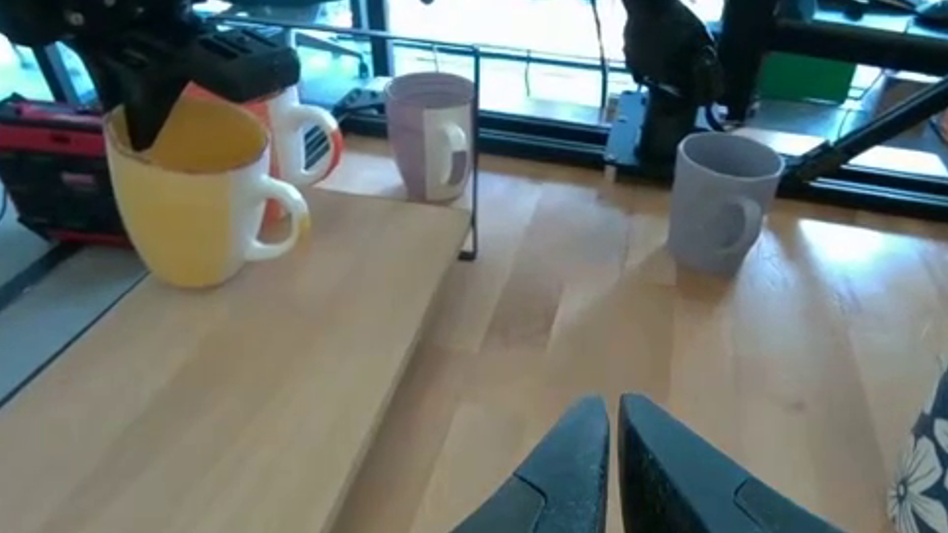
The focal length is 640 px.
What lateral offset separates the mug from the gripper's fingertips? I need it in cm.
The lateral shift required before the jaws line up with the mug is 21.6 centimetres to the left.
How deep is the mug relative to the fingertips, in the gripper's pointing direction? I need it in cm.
Along the tool axis, the mug sits beyond the tool tip by 27.4 centimetres.
